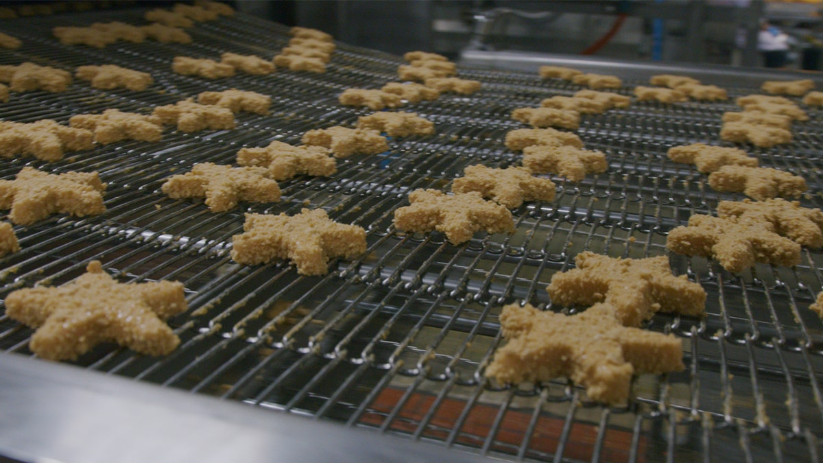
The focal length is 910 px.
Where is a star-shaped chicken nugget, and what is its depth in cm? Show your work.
Position in the image: (580, 351)
Edges: (499, 348), (682, 361)
Size in pixels = sqrt((682 - 499)^2 + (361 - 348)^2) = 183 px
True size ≈ 6.0 cm
Depth = focal length * true size / size in pixels = 910 * 6.0 / 183 = 29.8 cm
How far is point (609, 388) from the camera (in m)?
0.28
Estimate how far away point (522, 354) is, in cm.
29.4
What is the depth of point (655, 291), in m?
0.34
